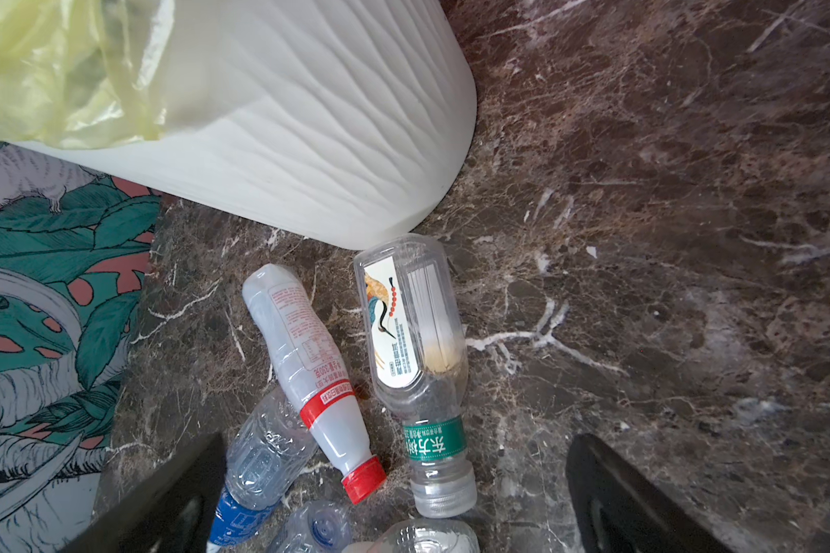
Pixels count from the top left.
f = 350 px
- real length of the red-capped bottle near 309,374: 19.6 centimetres
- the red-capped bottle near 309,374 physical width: 5.1 centimetres
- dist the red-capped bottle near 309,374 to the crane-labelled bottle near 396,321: 9.8 centimetres
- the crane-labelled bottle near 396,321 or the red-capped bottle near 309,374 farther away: the red-capped bottle
